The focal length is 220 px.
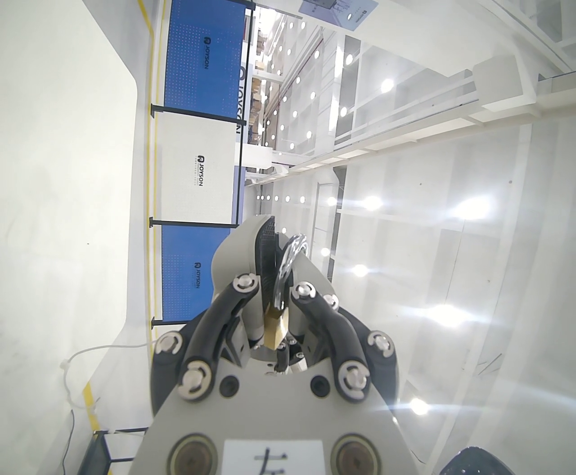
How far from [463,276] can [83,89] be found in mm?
5749

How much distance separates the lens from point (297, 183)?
9.16 m

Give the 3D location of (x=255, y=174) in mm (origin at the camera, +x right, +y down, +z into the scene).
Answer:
(-1055, -2683, 9182)

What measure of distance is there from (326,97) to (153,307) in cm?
777.6

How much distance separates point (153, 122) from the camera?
2.47 m

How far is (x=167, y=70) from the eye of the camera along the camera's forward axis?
7.678ft

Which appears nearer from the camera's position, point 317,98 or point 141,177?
point 141,177

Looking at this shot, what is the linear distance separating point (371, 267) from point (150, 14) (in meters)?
6.63

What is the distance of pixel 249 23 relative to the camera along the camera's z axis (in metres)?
2.39

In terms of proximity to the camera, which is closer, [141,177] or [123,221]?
[123,221]

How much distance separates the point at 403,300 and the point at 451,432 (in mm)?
2863

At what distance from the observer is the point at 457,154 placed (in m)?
4.24

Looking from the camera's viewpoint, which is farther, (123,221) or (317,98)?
(317,98)

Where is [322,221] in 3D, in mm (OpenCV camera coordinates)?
(1616, -610, 8166)

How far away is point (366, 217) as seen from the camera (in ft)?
21.05

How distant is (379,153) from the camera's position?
19.420ft

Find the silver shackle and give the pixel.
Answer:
(291,257)

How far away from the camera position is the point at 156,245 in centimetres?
287.5
